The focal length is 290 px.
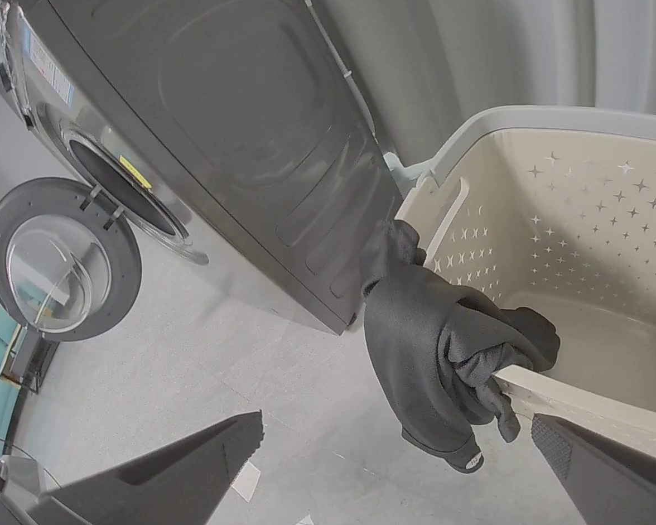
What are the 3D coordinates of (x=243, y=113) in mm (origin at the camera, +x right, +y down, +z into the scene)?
(-125, -208, 386)

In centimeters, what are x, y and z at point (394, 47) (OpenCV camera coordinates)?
(13.5, -51.7, 58.5)

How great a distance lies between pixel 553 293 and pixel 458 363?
1.368ft

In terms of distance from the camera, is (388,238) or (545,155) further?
(545,155)

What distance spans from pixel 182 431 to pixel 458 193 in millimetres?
909

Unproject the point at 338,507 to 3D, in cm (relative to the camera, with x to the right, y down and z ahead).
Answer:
(-0.3, 43.2, 41.8)

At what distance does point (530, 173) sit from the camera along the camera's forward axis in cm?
28.1

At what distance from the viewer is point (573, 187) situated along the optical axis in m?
0.250

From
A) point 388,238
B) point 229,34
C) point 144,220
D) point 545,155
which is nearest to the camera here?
point 388,238

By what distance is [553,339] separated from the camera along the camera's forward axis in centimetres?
36.1

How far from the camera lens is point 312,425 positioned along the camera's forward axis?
1.786 ft

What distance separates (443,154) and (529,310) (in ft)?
1.118

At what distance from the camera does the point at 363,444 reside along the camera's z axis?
0.468 m

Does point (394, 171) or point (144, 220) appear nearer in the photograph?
point (144, 220)

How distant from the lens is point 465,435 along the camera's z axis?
0.654 feet

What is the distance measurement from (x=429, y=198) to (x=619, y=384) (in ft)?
1.382

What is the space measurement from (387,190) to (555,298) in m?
0.440

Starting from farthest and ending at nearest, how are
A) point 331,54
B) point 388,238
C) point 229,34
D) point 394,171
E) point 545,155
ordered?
point 394,171, point 331,54, point 229,34, point 545,155, point 388,238

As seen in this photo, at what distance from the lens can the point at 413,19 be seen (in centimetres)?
50.9

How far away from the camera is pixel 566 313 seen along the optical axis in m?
0.388

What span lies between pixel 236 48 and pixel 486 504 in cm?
75.3

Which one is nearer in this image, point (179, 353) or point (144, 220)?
point (144, 220)

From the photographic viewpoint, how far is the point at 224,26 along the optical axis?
1.099 ft
